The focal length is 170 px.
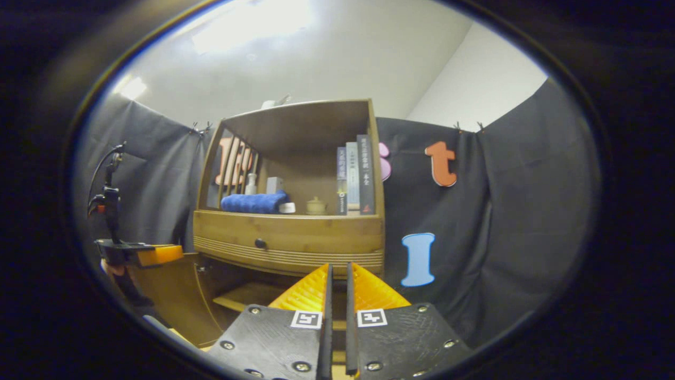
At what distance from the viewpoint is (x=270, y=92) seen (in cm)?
188.5

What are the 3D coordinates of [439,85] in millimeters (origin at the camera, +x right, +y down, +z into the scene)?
(1324, -1554, 1526)

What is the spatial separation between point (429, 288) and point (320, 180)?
879 mm

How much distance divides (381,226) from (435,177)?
0.653 meters

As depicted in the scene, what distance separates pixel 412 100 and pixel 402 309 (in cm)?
299.4

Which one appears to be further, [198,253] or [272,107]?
[272,107]

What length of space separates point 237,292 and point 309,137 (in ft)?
2.801

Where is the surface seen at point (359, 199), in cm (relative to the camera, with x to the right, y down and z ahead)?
(6.5, 3.2, 51.1)

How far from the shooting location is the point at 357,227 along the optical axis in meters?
0.373

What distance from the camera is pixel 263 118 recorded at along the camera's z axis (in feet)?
1.852

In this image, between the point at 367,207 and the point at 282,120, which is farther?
the point at 282,120

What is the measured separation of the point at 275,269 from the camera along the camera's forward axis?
1.139ft

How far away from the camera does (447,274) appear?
0.695 meters

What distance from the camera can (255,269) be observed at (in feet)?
1.131

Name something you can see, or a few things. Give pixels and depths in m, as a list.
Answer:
- inner shelf (252, 296): 0.535 m

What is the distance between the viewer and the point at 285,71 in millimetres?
1566

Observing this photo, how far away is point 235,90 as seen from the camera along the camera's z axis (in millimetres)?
1658
